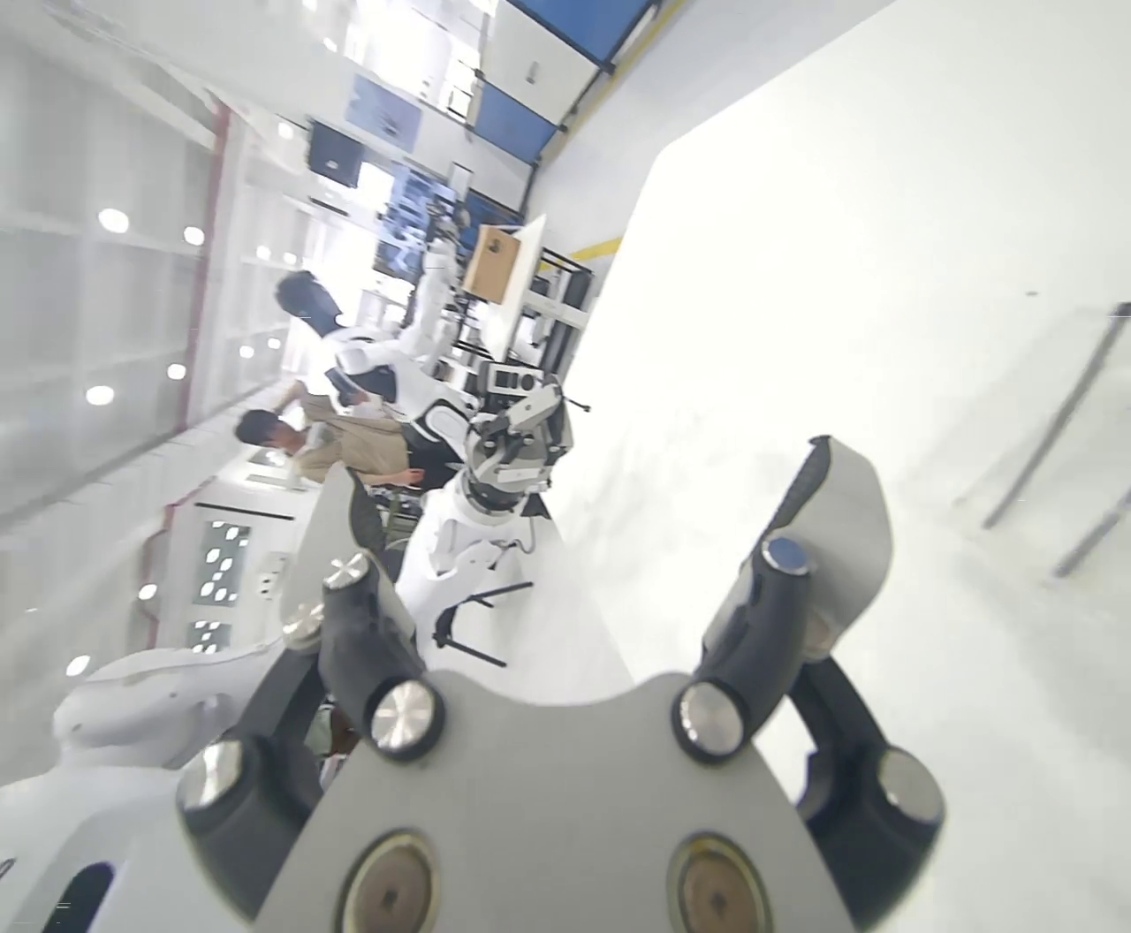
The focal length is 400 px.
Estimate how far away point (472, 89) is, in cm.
391.1
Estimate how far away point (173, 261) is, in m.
3.689
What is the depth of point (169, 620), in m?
3.828
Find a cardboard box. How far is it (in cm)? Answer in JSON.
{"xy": [497, 251], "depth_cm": 174.6}
